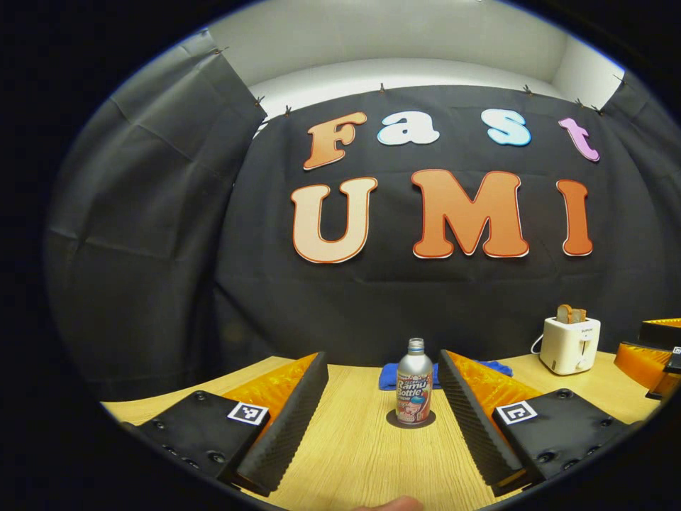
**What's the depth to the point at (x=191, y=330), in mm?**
Roughly 601mm from the viewpoint.

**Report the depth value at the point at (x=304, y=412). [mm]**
Looks like 90mm.

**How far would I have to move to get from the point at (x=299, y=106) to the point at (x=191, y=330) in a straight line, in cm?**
My estimate is 140.6cm.

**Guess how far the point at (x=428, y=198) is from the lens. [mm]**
It's 588mm away.

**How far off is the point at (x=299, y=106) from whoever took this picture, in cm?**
The depth is 109.4cm.

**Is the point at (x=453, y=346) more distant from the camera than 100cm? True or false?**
false

